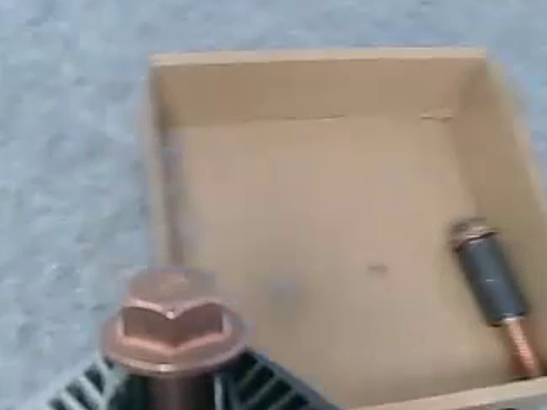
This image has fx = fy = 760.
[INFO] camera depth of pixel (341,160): 37.2 cm
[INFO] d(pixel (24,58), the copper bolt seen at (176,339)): 28.7 cm
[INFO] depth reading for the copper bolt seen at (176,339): 10.8 cm
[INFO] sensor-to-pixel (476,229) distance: 35.3 cm
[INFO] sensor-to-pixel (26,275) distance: 30.7 cm
